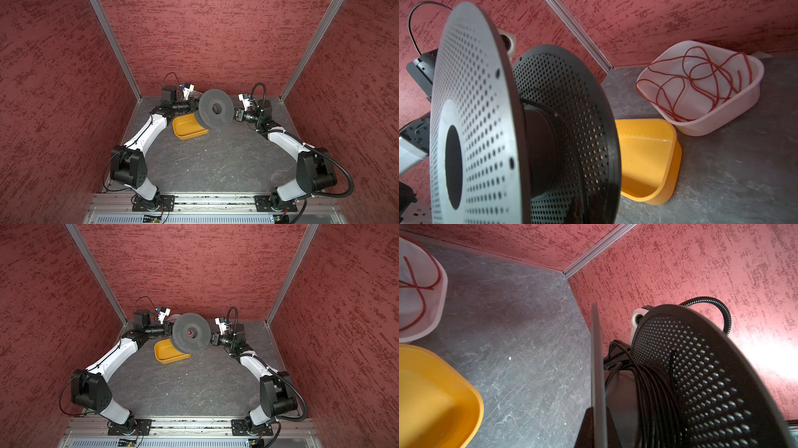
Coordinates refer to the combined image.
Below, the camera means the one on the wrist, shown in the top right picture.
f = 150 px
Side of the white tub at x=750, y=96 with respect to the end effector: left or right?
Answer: right
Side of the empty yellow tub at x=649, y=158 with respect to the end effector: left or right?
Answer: right
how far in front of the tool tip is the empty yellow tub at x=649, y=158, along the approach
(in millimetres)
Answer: 216
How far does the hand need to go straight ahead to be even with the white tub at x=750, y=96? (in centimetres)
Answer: 17.3
